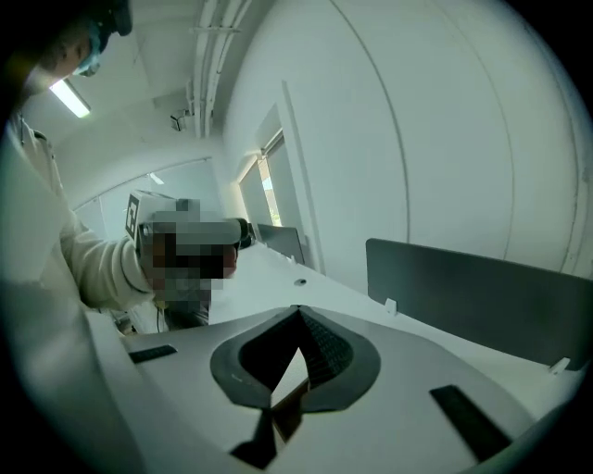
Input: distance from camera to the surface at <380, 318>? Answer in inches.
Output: roughly 15.3in
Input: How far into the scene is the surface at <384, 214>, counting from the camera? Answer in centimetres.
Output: roughly 43.5cm
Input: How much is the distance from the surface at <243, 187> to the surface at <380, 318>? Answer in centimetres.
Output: roughly 248.2cm
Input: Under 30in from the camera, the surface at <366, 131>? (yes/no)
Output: yes
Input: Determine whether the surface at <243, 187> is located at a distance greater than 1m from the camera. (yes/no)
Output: yes
